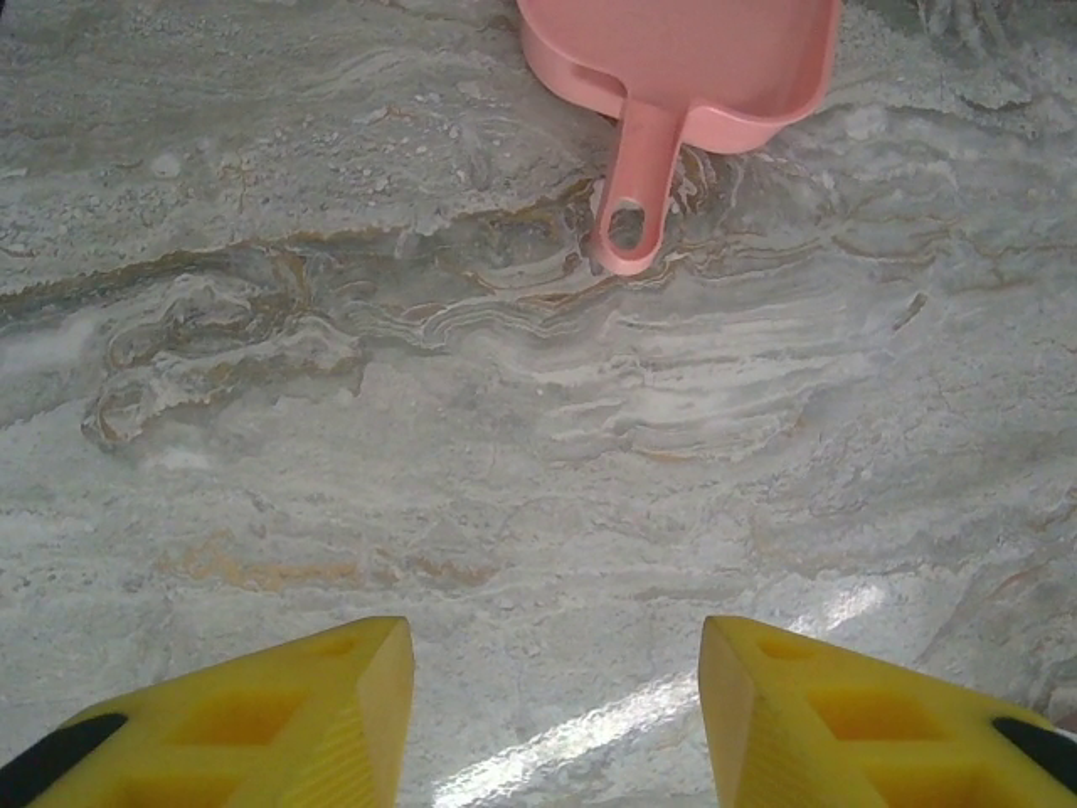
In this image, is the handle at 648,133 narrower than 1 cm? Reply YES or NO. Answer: NO
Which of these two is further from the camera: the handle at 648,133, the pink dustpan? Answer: In this photo, of the handle at 648,133 and the pink dustpan, the more distant one is the pink dustpan.
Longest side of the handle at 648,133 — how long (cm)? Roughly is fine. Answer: Based on the photo, the length of the handle at 648,133 is estimated at 7 cm.
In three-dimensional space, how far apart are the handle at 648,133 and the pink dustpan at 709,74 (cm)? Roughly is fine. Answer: The estimated distance from the pink dustpan at 709,74 to the handle at 648,133 is 7 cm.
